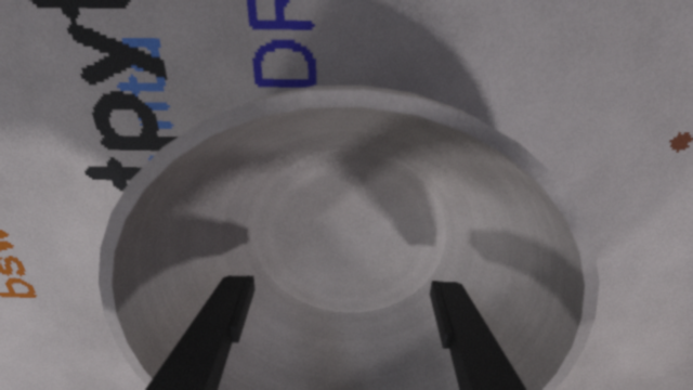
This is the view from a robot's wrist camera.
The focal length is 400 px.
So how far is point [496, 43] from the bowl at [349, 244]? Close to 7.2 centimeters.
How much further from the camera does the bowl at [349, 244] appear to be than point [282, 56]? My estimate is 2.3 centimeters.
ok so point [397, 27] and point [677, 258], which one is further away from the camera in this shot Point [677, 258] is the farther one.
